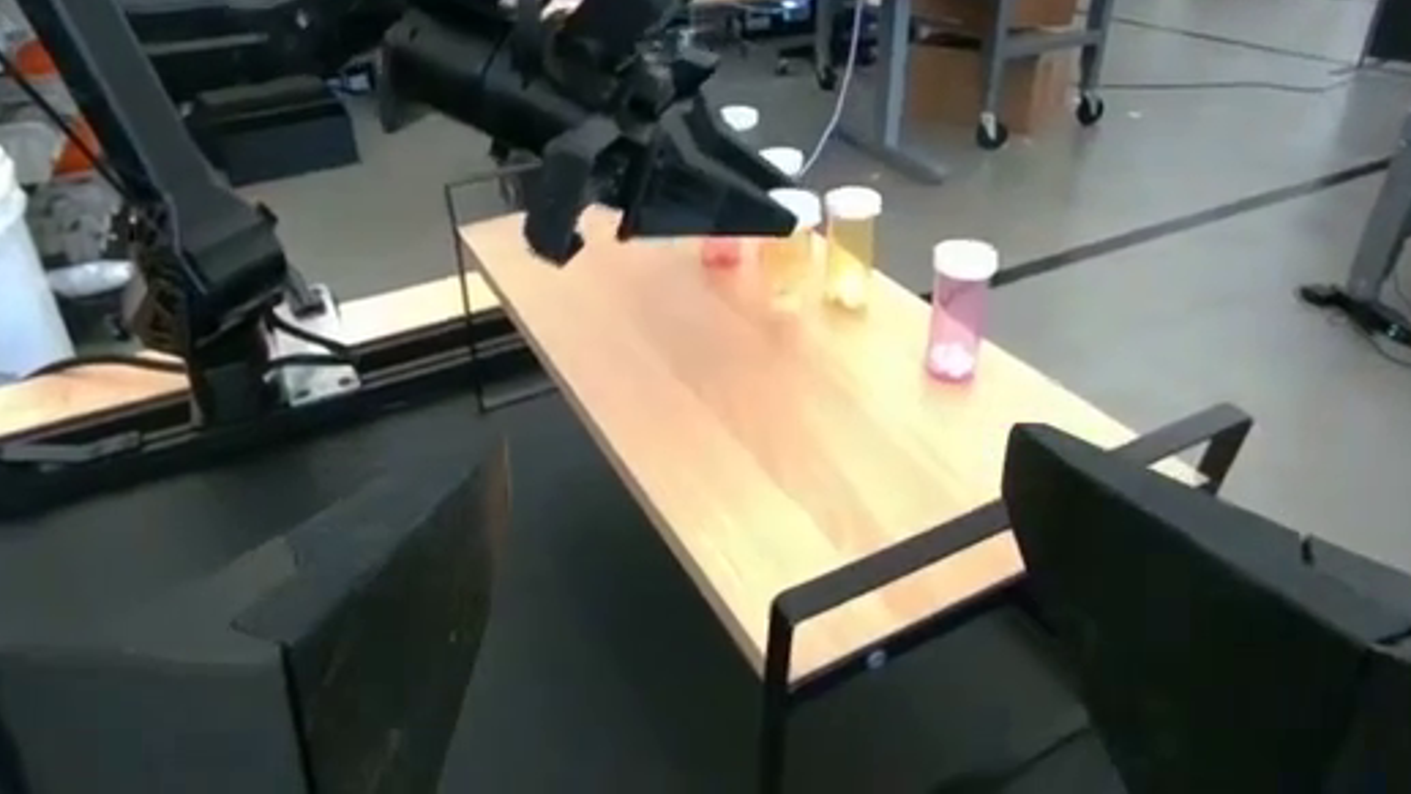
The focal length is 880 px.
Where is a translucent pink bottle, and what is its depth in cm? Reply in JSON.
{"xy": [967, 260], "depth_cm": 38.5}
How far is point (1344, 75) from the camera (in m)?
4.259
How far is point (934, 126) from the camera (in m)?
3.738
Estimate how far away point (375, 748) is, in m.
0.070
